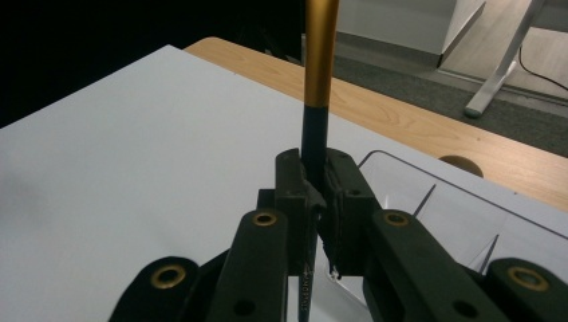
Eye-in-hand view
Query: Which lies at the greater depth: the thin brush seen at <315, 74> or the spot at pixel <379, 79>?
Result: spot at pixel <379, 79>
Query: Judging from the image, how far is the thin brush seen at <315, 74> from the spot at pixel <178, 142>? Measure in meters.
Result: 0.326
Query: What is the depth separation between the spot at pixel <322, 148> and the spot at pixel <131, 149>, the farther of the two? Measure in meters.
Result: 0.281
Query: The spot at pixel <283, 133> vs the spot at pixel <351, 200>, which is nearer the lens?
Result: spot at pixel <351, 200>
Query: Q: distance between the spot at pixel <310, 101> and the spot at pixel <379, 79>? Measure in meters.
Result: 1.588
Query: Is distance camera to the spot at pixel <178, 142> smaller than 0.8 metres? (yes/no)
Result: Yes.
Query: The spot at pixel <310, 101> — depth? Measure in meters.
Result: 0.088
